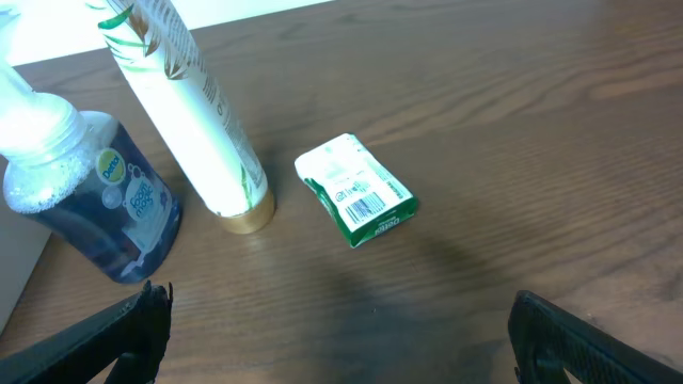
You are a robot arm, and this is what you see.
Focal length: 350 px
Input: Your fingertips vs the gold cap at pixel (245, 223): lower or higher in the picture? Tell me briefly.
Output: The fingertips are lower in the picture.
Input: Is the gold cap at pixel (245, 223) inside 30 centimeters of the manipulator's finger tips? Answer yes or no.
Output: yes
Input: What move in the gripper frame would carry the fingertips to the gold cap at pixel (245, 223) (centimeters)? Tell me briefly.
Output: You'd move 7.0 centimeters left, 5.8 centimeters down and 15.2 centimeters forward.
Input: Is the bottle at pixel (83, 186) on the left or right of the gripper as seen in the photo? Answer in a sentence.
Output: The lateral correction needed for the bottle at pixel (83, 186) is to the left.
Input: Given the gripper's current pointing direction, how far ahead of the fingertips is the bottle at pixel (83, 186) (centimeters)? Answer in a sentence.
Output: In the gripper's forward direction, the gap from the tips to the bottle at pixel (83, 186) measures 10.8 centimeters.
